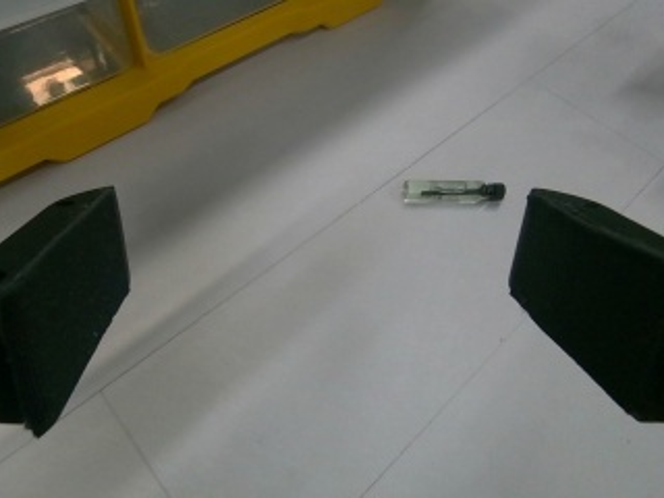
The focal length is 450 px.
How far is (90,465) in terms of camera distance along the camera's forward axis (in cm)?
15.2

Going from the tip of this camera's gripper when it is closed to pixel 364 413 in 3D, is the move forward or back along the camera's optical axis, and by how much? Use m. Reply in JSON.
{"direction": "forward", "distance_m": 0.069}

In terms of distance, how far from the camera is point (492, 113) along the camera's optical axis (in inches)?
11.04

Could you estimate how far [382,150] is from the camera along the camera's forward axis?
0.253 m

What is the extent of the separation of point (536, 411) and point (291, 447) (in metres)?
0.099

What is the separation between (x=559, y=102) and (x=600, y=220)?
247 mm

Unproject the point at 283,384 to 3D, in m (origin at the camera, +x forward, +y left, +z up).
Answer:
(0.178, 0.020, -0.054)

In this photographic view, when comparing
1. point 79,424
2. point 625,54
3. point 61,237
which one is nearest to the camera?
point 61,237

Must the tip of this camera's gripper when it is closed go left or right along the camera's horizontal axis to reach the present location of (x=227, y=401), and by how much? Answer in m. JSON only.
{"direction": "left", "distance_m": 0.035}

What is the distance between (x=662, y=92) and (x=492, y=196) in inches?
6.69

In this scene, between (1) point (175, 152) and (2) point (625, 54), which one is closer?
(1) point (175, 152)

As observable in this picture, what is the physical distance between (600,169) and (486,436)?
173 mm

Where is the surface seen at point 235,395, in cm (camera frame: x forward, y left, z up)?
(17.3, 3.8, -5.7)

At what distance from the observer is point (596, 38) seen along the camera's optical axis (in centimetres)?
33.8

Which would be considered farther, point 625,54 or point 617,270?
point 625,54

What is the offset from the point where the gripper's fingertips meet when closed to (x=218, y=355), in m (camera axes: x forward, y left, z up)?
(0.072, 0.041, -0.048)

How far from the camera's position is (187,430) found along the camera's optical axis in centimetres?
16.3

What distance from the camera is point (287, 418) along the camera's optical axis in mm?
171

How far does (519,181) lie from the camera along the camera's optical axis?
0.833ft

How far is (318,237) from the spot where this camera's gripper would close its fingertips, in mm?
109

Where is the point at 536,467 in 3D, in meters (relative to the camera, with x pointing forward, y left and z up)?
(0.176, -0.076, -0.082)

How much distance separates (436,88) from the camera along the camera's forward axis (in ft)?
0.940

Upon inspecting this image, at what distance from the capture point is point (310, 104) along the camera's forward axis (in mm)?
265

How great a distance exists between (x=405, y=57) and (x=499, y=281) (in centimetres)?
16.6

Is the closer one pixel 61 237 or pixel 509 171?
pixel 61 237

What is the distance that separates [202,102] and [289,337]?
15.1cm

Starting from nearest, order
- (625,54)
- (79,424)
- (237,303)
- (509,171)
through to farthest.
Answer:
(79,424), (237,303), (509,171), (625,54)
